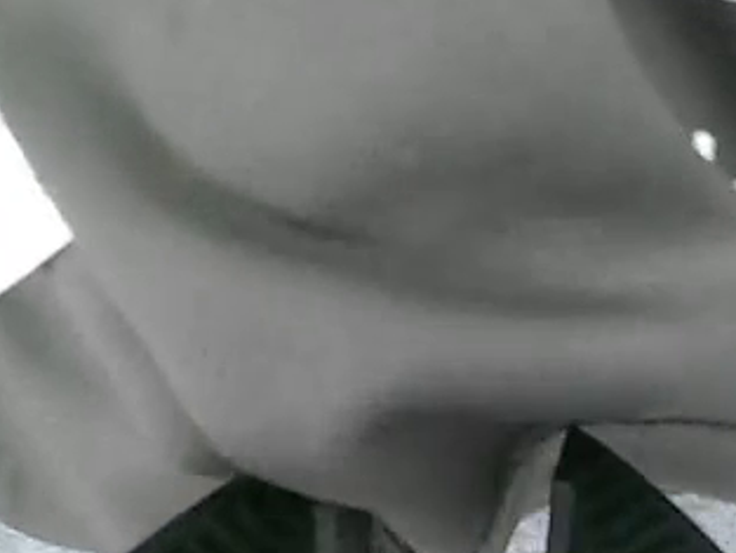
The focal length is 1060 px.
In this image, is the spot at pixel (x=161, y=109) over 0.1 m away from the camera? Answer yes or no. Yes
distance camera the spot at pixel (x=95, y=22)
I need it in m. Number only. 0.121
What's the distance to the spot at pixel (x=142, y=125) from the camera position (m)? Number only. 0.122
what is distance of the spot at pixel (x=297, y=255) to the camera
I need it in m. Number only. 0.122
What distance separates the spot at pixel (x=666, y=521) from the camera (m)? Number only. 0.112
